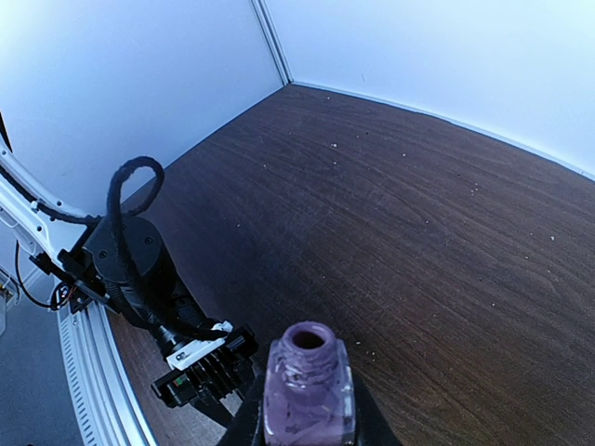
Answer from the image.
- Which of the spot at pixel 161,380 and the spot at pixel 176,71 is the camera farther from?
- the spot at pixel 176,71
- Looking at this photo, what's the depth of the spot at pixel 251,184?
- 58.6 cm
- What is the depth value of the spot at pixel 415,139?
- 53.8 cm
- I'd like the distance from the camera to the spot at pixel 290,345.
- 7.6 cm
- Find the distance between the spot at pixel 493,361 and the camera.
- 26.5 cm
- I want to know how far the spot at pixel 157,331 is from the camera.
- 24.6 cm
